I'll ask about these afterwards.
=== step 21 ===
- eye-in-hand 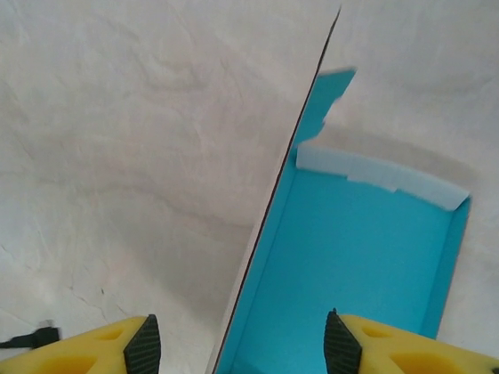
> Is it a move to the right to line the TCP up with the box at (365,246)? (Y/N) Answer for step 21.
Y
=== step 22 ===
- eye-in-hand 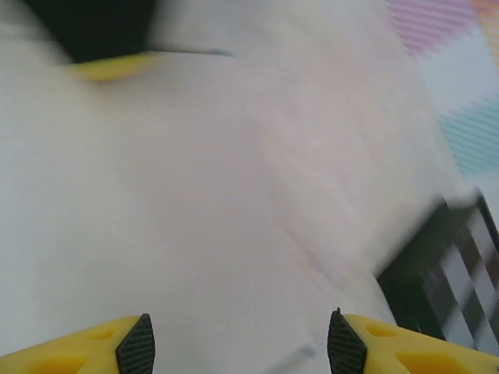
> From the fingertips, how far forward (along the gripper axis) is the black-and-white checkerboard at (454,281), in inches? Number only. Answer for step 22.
7.1
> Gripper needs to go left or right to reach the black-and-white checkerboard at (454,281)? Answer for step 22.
right
